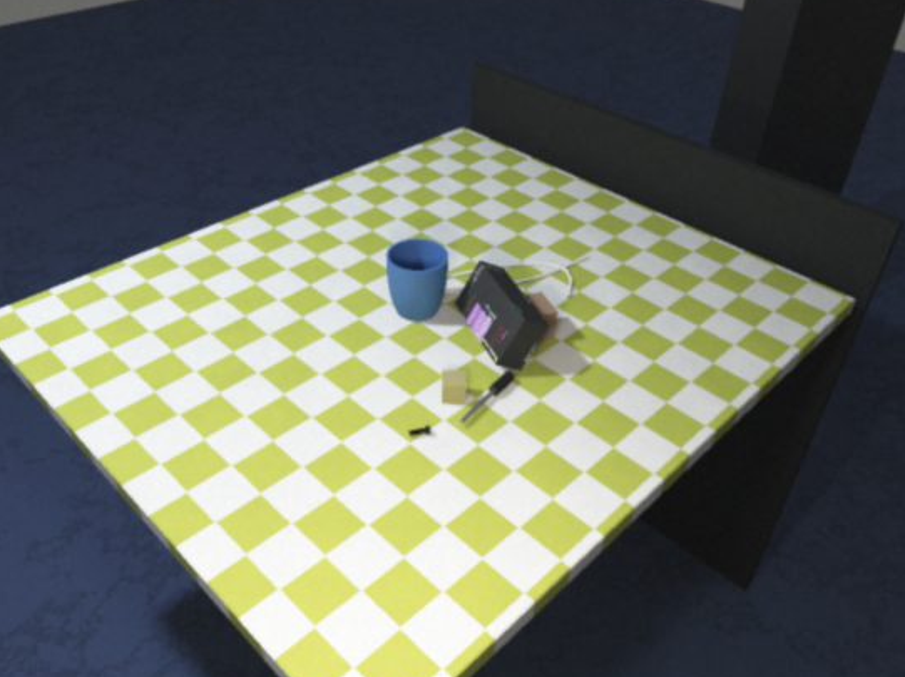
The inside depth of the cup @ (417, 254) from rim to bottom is 0.09 m.
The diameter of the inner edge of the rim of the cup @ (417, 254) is 0.08 m.
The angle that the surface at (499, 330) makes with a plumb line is 28°.
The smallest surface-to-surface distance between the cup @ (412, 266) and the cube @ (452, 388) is 0.14 m.
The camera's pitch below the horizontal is 38°.
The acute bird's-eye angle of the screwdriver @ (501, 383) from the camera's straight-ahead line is 34°.
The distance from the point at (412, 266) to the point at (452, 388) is 0.26 m.
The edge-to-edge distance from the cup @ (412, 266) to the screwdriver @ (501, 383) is 0.16 m.
